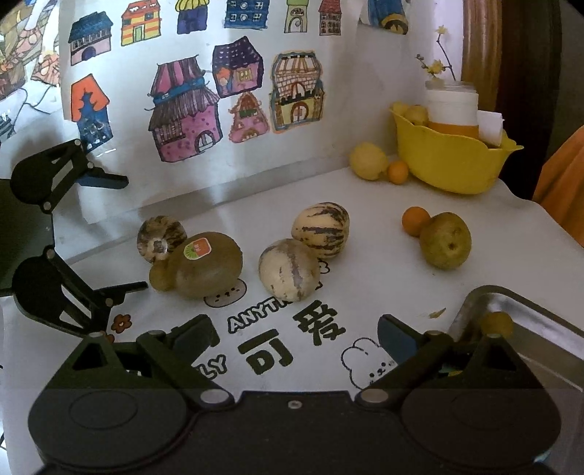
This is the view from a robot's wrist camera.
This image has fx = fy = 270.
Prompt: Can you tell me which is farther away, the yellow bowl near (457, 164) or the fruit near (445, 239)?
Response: The yellow bowl is the more distant one.

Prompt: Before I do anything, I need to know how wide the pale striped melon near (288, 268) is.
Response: Best guess: 4.6 centimeters.

